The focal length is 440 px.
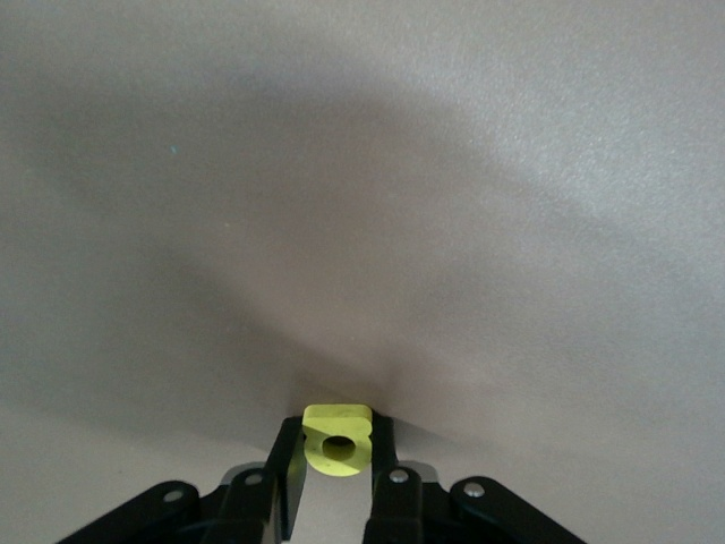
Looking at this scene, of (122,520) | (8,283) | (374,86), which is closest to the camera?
(122,520)

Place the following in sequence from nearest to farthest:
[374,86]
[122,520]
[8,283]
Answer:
1. [122,520]
2. [374,86]
3. [8,283]

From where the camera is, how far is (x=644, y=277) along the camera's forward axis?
13.6cm

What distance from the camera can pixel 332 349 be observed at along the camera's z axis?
0.148 meters

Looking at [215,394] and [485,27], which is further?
[215,394]

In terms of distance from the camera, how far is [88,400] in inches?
6.20

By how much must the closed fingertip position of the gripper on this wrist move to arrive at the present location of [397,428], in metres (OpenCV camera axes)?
(0.021, -0.008, -0.007)

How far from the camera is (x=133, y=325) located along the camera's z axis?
0.147m

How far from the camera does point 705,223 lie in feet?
0.426

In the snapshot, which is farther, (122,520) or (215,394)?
(215,394)

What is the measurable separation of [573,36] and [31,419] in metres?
0.218

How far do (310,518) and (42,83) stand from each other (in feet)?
0.566

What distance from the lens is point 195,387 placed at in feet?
0.506

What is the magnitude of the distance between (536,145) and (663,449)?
0.120 metres

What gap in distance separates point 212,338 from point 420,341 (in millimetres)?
70

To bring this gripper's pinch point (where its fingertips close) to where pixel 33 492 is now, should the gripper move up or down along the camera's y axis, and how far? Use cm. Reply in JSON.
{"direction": "down", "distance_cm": 2.3}

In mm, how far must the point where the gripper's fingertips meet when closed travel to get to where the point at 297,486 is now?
26

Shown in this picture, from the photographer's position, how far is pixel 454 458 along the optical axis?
16.1cm

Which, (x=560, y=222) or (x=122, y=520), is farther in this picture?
(x=560, y=222)

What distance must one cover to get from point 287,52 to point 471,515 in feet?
0.414

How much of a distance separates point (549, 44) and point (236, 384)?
14.2 cm

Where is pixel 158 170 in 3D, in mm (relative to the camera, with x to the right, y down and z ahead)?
(-62, -32, 130)

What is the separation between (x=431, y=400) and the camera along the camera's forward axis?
153mm

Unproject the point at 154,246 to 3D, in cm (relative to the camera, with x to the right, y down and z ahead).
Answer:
(-6.7, -1.0, 13.8)

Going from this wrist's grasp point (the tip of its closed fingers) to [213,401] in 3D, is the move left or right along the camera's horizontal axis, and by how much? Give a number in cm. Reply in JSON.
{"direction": "left", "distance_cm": 4.4}

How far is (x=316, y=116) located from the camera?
0.124 meters

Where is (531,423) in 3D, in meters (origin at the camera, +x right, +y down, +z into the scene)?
(0.059, 0.052, 0.155)
